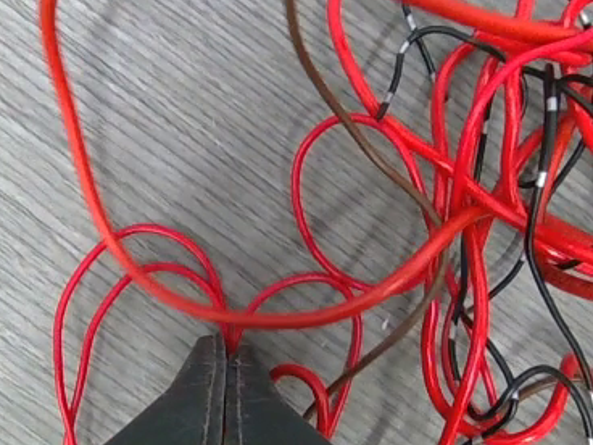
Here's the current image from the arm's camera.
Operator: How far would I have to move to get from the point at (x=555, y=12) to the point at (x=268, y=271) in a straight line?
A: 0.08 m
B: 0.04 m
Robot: A
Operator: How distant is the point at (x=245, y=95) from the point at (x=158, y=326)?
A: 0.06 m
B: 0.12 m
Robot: A
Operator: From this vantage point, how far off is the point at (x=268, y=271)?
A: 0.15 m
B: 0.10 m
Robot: A
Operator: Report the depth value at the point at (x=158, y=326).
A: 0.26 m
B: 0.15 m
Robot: B
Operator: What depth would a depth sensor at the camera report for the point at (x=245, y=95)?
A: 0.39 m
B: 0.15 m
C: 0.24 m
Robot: B
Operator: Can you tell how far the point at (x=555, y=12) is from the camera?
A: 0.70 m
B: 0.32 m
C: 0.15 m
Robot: C
